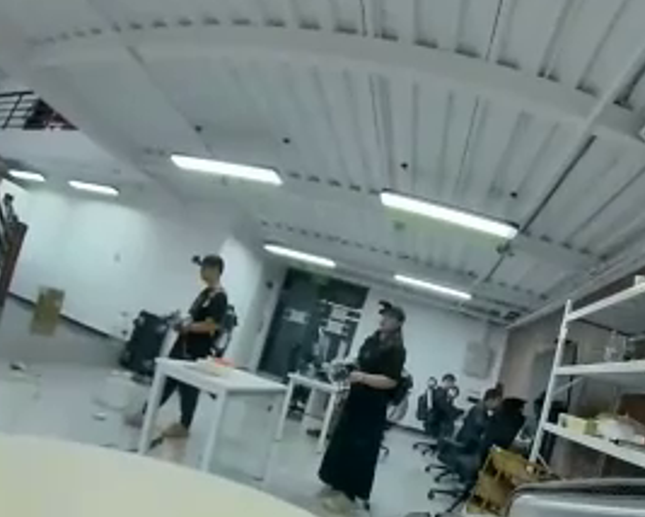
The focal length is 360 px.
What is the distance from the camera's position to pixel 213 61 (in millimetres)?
3001

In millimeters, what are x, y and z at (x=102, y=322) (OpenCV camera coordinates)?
(-3482, 864, 5612)

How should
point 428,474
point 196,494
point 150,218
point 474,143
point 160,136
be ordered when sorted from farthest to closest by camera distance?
point 150,218, point 160,136, point 428,474, point 474,143, point 196,494

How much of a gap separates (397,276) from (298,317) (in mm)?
1552

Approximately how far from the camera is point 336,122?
3264 millimetres

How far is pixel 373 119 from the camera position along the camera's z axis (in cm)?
302.5

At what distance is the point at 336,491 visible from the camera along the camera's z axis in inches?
102.56

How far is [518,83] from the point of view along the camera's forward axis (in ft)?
6.167

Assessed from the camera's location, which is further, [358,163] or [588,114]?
[358,163]

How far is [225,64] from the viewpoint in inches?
117.38

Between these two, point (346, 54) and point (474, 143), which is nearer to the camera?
point (346, 54)

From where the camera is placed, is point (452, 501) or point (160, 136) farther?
point (160, 136)

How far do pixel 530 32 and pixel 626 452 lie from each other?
7.254 feet

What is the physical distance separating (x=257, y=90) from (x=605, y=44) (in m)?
2.629

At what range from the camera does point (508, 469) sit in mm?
2016

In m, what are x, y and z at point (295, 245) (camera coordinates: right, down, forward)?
(-0.404, -0.204, 5.729)

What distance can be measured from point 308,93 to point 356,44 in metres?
0.878

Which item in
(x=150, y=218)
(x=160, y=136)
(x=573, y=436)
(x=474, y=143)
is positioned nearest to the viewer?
(x=573, y=436)

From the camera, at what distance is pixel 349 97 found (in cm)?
288.2

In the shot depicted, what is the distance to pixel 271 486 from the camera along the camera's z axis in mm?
2574

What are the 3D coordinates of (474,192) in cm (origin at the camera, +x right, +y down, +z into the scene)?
(145.7, -70.3, 341.6)

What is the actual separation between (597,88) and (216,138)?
3786 millimetres

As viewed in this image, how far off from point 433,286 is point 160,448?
3828 mm
